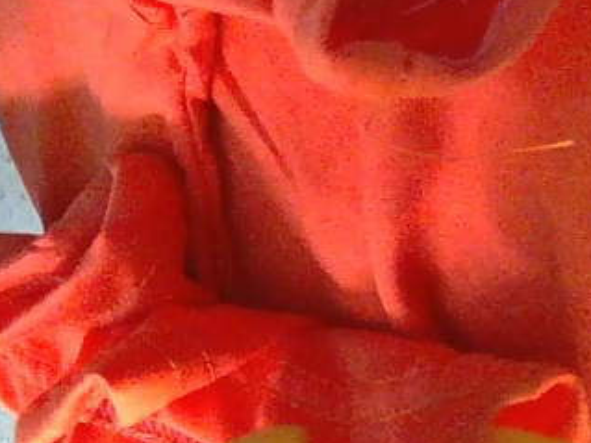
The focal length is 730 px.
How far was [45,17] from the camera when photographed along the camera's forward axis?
18.0cm

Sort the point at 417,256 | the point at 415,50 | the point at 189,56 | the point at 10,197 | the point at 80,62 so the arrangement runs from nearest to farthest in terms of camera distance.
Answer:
the point at 415,50 < the point at 417,256 < the point at 189,56 < the point at 80,62 < the point at 10,197

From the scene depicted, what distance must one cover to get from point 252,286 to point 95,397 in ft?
0.123

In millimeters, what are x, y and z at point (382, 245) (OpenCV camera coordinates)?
(15, 4, 119)

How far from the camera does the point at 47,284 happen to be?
15.9 cm

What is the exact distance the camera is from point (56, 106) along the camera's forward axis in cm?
19.2

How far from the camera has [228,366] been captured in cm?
13.5

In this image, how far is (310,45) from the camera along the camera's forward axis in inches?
3.96

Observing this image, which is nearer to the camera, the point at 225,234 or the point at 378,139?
the point at 378,139

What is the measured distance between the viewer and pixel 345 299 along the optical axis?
13.6cm

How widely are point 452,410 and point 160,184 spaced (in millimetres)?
81

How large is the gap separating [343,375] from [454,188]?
0.121 feet

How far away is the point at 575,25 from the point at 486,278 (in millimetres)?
41

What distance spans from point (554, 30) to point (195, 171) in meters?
0.085

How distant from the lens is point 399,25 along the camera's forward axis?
0.098 meters

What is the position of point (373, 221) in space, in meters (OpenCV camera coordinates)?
(0.013, 0.000, 0.120)

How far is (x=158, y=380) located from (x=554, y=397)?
70 millimetres

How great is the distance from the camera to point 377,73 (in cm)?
9.8

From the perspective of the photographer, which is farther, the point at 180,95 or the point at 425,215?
the point at 180,95

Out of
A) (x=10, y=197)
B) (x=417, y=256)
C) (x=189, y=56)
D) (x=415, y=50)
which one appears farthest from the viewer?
(x=10, y=197)

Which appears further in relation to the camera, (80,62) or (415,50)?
(80,62)

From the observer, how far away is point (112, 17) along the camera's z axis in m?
0.153

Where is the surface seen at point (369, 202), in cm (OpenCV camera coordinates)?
(1.2, -0.3, 12.0)
